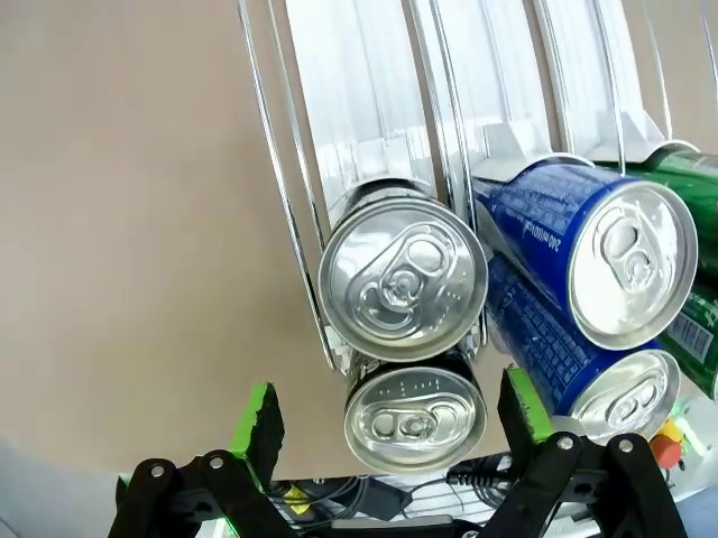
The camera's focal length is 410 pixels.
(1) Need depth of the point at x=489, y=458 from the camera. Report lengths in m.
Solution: Around 0.459 metres
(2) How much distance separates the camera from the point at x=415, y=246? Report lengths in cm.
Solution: Around 11.8 centimetres
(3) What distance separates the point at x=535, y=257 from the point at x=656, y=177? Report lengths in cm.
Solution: Around 8.8 centimetres
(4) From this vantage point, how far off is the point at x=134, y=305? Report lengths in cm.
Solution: Around 26.7 centimetres
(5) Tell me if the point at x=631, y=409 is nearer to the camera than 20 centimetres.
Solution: Yes
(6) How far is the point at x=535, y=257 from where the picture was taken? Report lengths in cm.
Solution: Around 12.5 centimetres
